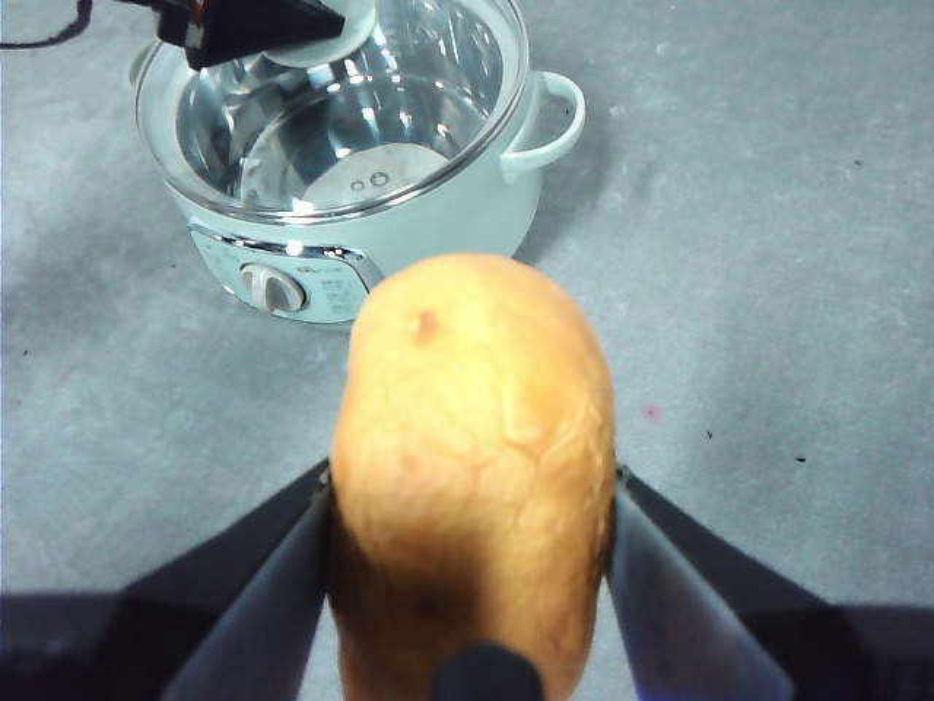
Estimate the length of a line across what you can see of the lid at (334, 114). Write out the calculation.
Real span ≈ 22.0 cm
Edge pixels: (154, 151), (524, 76)
Apparent span = √((524 − 154)² + (151 − 76)²) = 378 px
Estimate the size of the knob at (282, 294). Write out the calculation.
Real span ≈ 3.8 cm
Edge pixels: (242, 278), (304, 303)
Apparent span = √((304 − 242)² + (303 − 278)²) = 67 px
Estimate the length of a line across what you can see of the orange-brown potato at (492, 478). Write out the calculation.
Real span ≈ 4.6 cm
Edge pixels: (332, 475), (613, 482)
Apparent span = √((613 − 332)² + (482 − 475)²) = 281 px
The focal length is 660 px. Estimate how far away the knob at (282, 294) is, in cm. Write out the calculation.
Depth = focal length × real span ÷ apparent span = 660 × 3.8 ÷ 67 = 37.4 cm
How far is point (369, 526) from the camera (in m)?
0.098
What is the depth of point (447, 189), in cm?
35.5
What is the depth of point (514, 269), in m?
0.116
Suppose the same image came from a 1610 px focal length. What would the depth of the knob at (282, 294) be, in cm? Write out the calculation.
Depth = focal length × real span ÷ apparent span = 1610 × 3.8 ÷ 67 = 91.3 cm
